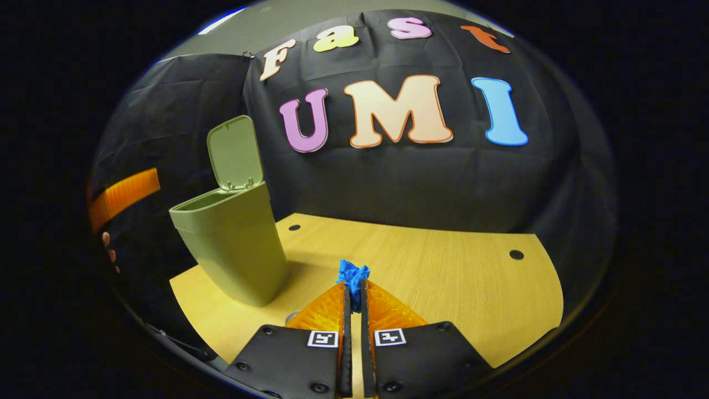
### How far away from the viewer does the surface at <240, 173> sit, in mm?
393mm.

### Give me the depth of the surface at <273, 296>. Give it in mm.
358mm.

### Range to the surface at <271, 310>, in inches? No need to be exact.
12in.

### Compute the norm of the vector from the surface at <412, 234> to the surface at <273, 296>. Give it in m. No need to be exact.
0.51m.

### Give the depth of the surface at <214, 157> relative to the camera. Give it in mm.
379mm.

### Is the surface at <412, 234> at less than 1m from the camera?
Yes.

